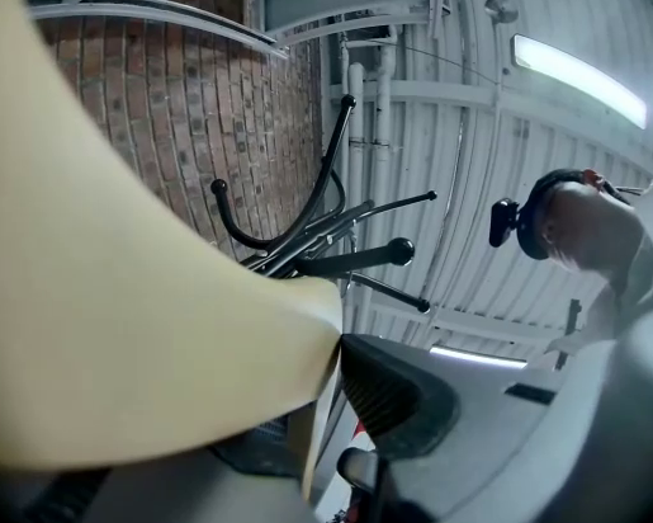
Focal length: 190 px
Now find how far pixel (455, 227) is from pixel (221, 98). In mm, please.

1773 millimetres

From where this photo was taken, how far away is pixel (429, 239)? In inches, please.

63.4 inches

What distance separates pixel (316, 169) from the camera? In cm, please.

119.6 centimetres

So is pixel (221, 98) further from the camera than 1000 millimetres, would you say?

no

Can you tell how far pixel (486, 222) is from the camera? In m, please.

1.299 metres

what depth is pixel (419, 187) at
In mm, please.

1414 millimetres

